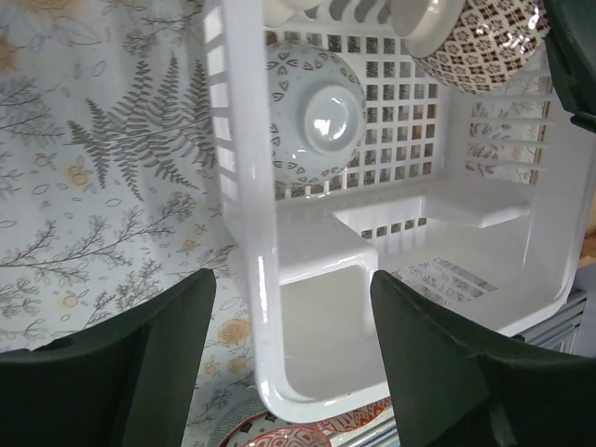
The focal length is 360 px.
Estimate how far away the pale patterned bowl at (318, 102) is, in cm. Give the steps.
Actual size ≈ 9.8 cm
Opposite edges: (313, 46), (321, 181)
Apparent size = sqrt((321 - 313)^2 + (181 - 46)^2) = 135 px
Depth = focal length * actual size / apparent size = 360 * 9.8 / 135 = 26.1 cm
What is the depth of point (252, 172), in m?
0.16
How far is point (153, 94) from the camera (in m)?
0.26
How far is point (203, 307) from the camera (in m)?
0.13
